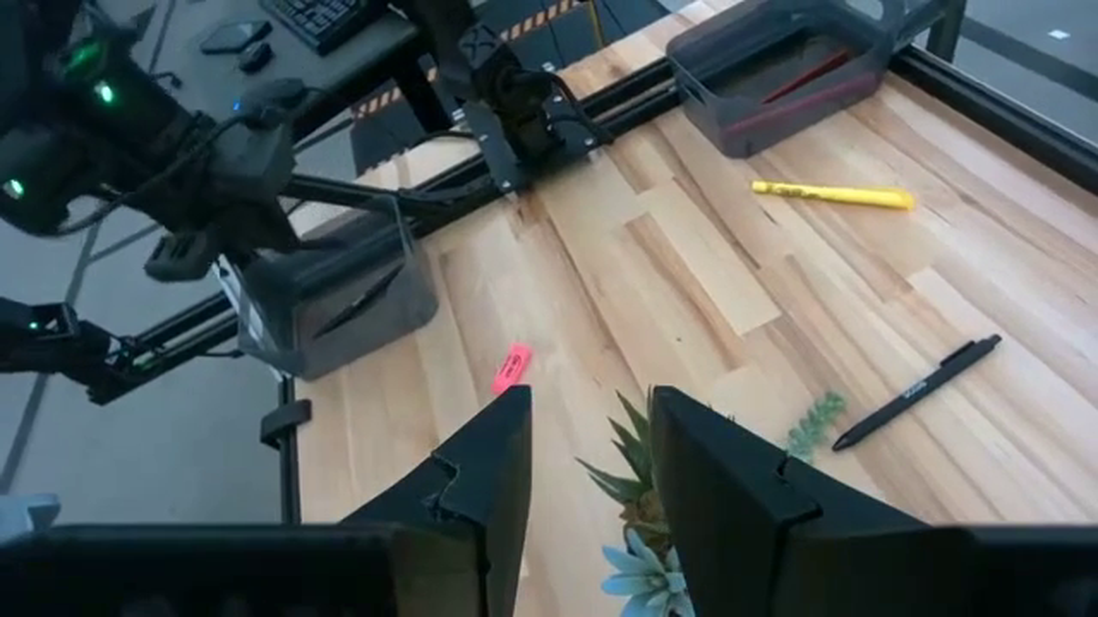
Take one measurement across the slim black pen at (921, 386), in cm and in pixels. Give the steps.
Real size ≈ 14.7 cm
Edge pixels: (832, 449), (997, 334)
Size in the image = √((997 - 832)² + (449 - 334)²) = 201 px
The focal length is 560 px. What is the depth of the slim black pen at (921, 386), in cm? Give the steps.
Distance = focal length × real size / size in the image = 560 × 14.7 / 201 = 41.0 cm
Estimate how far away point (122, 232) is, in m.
2.886
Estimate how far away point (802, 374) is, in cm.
43.6
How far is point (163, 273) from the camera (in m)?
0.423
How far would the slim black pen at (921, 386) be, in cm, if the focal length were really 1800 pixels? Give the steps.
Distance = focal length × real size / size in the image = 1800 × 14.7 / 201 = 131.6 cm
